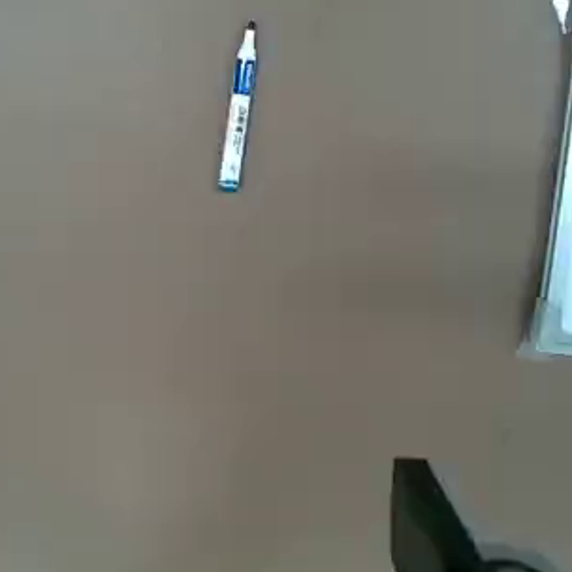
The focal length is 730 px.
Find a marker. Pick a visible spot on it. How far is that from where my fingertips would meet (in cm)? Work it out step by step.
Where the fingertips would meet: pixel (182, 469), depth: about 15.6 cm
Marker: pixel (245, 61), depth: about 58.1 cm
Ahead = object depth - fingertip depth = 58.1 - 15.6 = 42.5 cm
Right of the fingertips: about 2.7 cm
Down from the fingertips: about -18.7 cm
Straight-line distance = sqrt(ahead^2 + right^2 + down^2) = sqrt(42.5^2 + 2.7^2 + (-18.7)^2) = 46.5 cm
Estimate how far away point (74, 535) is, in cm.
67.8
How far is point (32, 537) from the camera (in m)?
0.680
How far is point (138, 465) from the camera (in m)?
0.662
